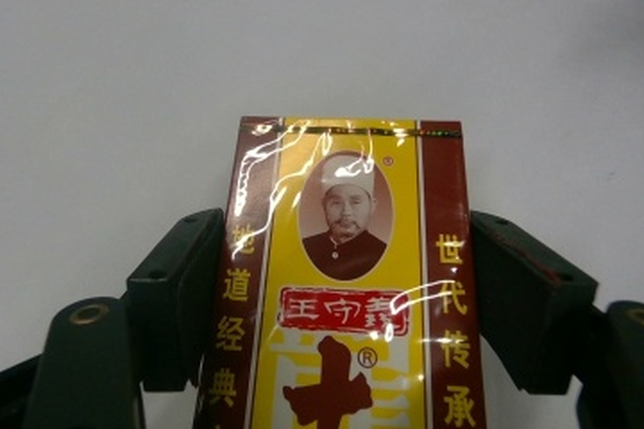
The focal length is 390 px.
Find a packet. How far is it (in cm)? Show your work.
Pixel: (342, 349)
Endpoints: (219, 272), (473, 272)
Size in the image = 473 - 219 = 254 px
Real size ≈ 5.1 cm
Depth = focal length · real size / size in the image = 390 · 5.1 / 254 = 7.8 cm
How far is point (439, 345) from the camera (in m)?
0.08
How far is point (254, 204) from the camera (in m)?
0.09
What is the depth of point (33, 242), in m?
0.13
